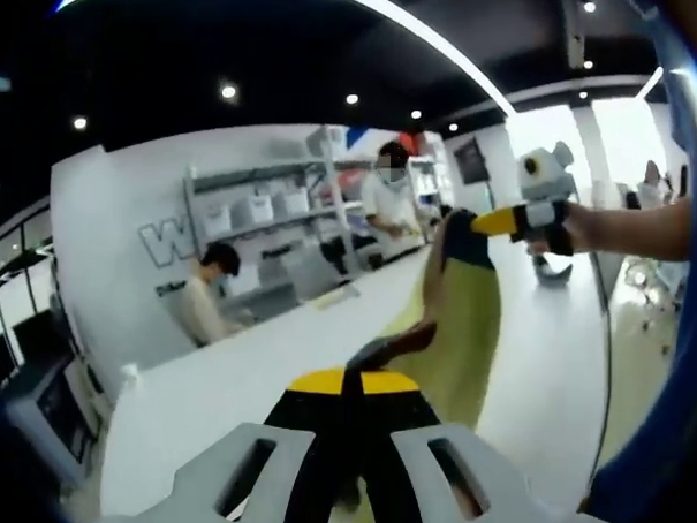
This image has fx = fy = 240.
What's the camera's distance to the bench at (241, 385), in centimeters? Close to 58.5 centimeters.
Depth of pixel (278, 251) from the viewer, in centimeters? Its depth is about 287.5 centimeters.
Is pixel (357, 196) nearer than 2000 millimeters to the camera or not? No.
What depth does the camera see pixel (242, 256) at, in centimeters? Close to 260.2 centimeters.
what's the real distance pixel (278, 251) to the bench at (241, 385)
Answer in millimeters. I get 2400 millimeters.
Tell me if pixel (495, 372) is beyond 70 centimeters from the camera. No.
